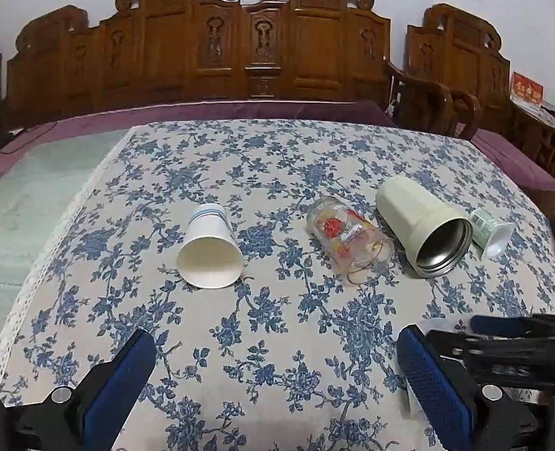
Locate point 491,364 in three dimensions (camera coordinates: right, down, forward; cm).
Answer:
(12.4, 7.7, 12.7)

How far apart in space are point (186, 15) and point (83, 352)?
55.82 inches

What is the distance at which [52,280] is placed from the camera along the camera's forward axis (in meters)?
0.308

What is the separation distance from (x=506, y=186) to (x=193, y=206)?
0.707 meters

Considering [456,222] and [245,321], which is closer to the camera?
[245,321]

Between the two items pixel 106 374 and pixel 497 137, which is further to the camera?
pixel 497 137

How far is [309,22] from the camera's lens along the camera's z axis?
1.150m

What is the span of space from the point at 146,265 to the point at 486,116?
1.790 m

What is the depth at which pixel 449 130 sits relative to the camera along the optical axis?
841 mm

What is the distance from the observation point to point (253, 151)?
0.591m

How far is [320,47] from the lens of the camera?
3.958 feet

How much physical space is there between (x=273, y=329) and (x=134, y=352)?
0.207m

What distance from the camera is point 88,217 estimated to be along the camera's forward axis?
0.410 metres

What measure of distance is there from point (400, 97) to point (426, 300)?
1.072 metres

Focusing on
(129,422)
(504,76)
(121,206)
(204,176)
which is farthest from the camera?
(504,76)

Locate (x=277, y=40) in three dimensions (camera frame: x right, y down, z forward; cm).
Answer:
(-0.2, -84.7, 118.6)

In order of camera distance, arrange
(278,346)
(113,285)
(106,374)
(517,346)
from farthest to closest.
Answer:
(113,285) > (278,346) > (517,346) > (106,374)

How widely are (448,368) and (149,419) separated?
0.786 ft

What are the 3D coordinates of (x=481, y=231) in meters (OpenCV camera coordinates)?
(0.304, 0.003, 0.373)

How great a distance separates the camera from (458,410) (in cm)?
6.1

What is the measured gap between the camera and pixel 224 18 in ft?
3.690

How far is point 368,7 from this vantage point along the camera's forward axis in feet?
3.636
